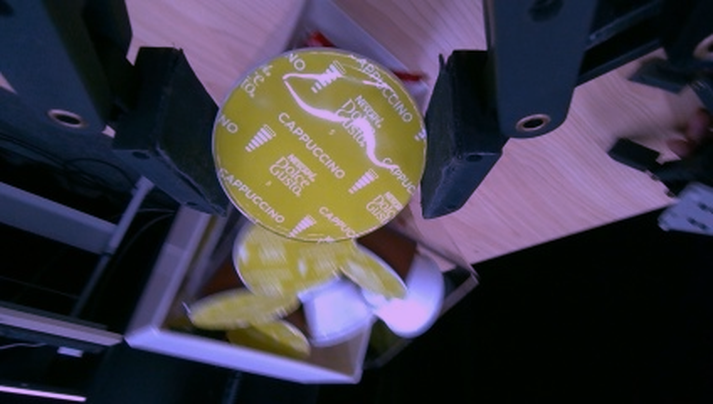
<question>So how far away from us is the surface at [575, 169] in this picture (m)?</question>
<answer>Roughly 0.414 m.</answer>
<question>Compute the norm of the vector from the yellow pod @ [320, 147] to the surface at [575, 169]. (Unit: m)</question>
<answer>Roughly 0.415 m.</answer>
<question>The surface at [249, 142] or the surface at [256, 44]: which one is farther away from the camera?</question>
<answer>The surface at [256, 44].</answer>
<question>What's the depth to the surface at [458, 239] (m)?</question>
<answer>Roughly 0.581 m.</answer>
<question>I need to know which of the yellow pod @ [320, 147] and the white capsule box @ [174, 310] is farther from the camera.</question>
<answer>The white capsule box.</answer>
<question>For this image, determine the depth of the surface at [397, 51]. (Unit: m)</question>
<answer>Roughly 0.315 m.</answer>
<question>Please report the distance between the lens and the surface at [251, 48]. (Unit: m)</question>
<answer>Roughly 0.327 m.</answer>
